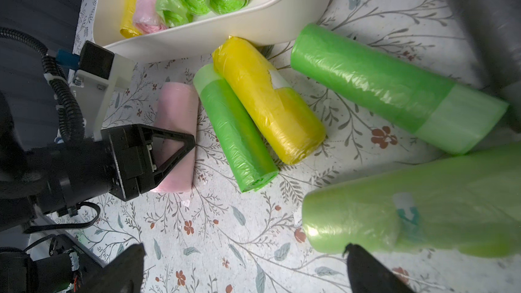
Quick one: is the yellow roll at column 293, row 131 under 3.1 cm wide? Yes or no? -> No
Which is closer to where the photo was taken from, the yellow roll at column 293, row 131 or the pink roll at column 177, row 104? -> The yellow roll
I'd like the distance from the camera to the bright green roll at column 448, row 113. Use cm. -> Around 13.4 cm
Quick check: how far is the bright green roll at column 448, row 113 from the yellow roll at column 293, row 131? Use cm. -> Around 10.2 cm
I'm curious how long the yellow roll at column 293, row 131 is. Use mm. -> Around 139 mm
